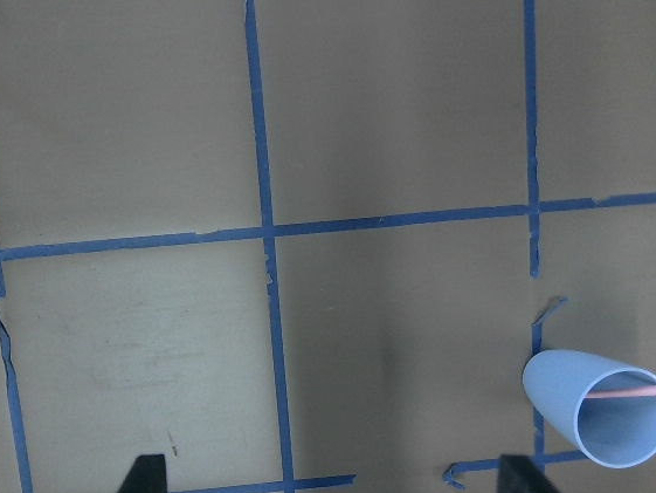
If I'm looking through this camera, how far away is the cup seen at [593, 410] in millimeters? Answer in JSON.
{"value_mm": 476}
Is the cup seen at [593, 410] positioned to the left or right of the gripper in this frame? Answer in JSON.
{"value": "right"}
